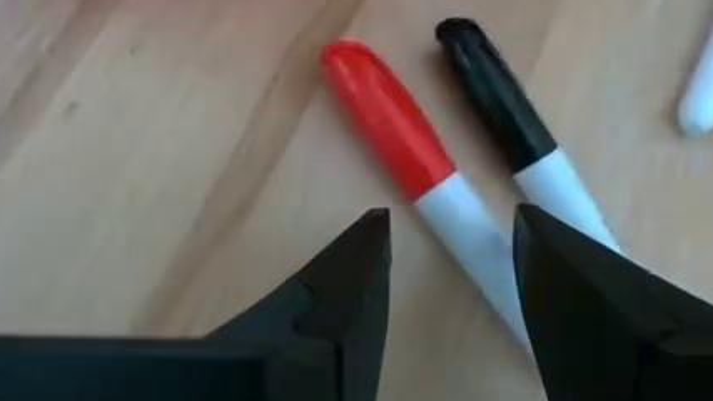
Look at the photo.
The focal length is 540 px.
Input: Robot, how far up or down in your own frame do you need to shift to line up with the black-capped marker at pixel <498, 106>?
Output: 1.8 centimetres up
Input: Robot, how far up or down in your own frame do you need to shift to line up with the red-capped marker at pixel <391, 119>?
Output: 1.8 centimetres up
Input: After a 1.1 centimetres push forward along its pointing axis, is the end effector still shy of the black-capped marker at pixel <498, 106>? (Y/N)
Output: Y
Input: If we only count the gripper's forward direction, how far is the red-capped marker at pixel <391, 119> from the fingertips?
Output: roughly 1.5 centimetres
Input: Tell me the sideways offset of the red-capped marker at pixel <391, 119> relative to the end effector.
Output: 1.1 centimetres to the left
